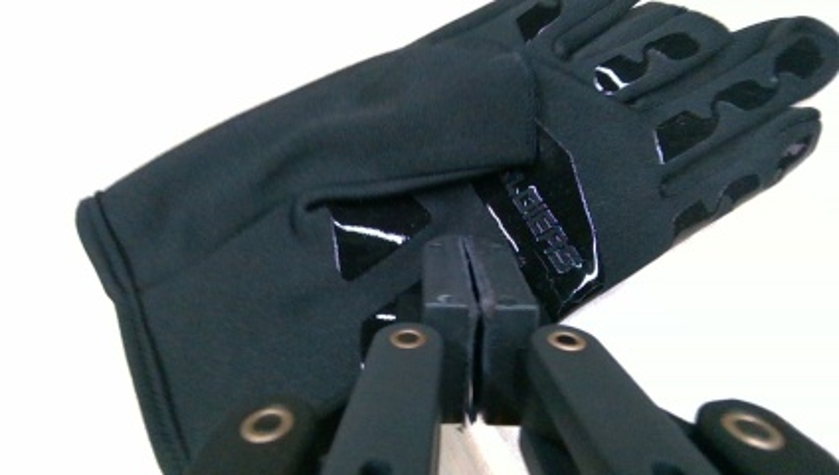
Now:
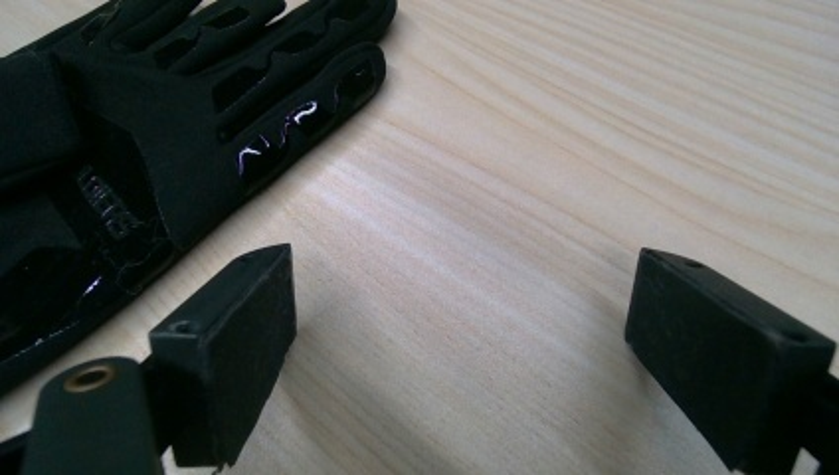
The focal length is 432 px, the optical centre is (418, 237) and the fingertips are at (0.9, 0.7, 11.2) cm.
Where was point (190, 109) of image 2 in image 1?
[634, 147]
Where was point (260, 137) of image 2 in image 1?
[698, 202]
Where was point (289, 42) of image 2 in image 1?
[734, 91]
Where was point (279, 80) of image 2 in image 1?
[725, 139]
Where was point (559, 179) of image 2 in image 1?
out of view
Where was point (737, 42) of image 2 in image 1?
out of view
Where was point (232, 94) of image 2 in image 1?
[672, 140]
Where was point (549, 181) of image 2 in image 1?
out of view
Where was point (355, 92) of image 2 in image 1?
[786, 165]
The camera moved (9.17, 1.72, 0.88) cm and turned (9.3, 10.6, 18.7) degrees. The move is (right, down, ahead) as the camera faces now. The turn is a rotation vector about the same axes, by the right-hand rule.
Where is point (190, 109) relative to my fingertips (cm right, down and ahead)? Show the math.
Match in image 1: (634, 147)
Lens distortion: small
With the camera's turn undone = (634, 147) rotated by (-9.3, -10.6, -18.7) degrees = (513, 175)
Disparity in x = 513 - 190 = 323 px
Pixels from centre = 513 - 418 = 95 px
Depth = (focal length × move right - pixels from centre × move ahead) / disparity = (432 × 9.17 - 95 × 0.88) / 323 = (3961.44 - 83.6) / 323 = 3877.84 / 323 = 12.0 cm
Right of the camera = (x - centre x) × depth / focal length = (190 - 418) × 12.0 / 432 = -6.3 cm
Down from the camera = (y - centre y) × depth / focal length = (109 - 237) × 12.0 / 432 = -3.6 cm
From the fingertips = (right, down, depth) - fingertips = (-6.3, -3.6, 12.0) - (0.9, 0.7, 11.2) = (-7.2, -4.3, 0.8) cm
Between the fingers? no
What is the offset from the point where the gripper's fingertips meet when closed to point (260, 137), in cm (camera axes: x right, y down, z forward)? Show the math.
Match in image 1: (698, 202)
Lens distortion: small
With the camera's turn undone = (698, 202) rotated by (-9.3, -10.6, -18.7) degrees = (582, 204)
Disparity in x = 582 - 260 = 322 px
Pixels from centre = 582 - 418 = 164 px
Depth = (focal length × move right - pixels from centre × move ahead) / disparity = (432 × 9.17 - 164 × 0.88) / 322 = (3961.44 - 144.32) / 322 = 3817.12 / 322 = 11.9 cm
Right of the camera = (x - centre x) × depth / focal length = (260 - 418) × 11.9 / 432 = -4.4 cm
Down from the camera = (y - centre y) × depth / focal length = (137 - 237) × 11.9 / 432 = -2.8 cm
From the fingertips = (right, down, depth) - fingertips = (-4.4, -2.8, 11.9) - (0.9, 0.7, 11.2) = (-5.3, -3.5, 0.7) cm
Between the fingers? no
